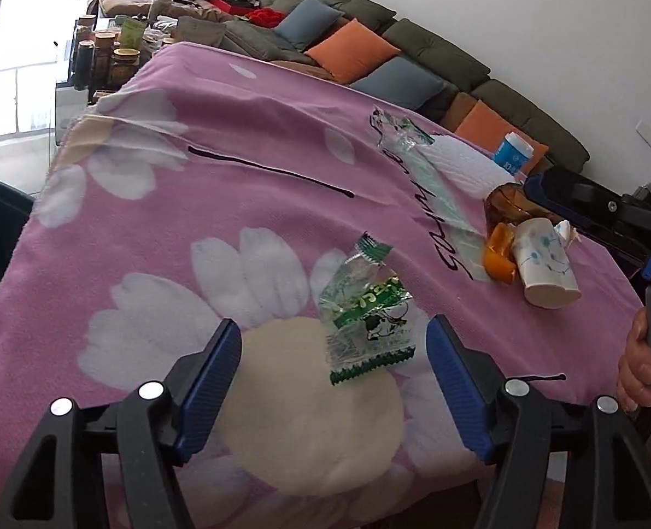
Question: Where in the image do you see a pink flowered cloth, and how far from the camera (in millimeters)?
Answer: (x=231, y=222), 170 mm

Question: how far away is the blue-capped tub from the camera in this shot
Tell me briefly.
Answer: The blue-capped tub sits 472 mm from the camera.

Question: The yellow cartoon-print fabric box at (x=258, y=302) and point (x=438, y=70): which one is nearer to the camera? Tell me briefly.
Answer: The camera can't see the yellow cartoon-print fabric box from here.

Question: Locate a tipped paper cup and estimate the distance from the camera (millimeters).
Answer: (x=545, y=265), 247 mm

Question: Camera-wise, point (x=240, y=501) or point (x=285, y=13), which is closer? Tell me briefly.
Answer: Comparing point (x=240, y=501) with point (x=285, y=13), the nearer to the camera is point (x=240, y=501).

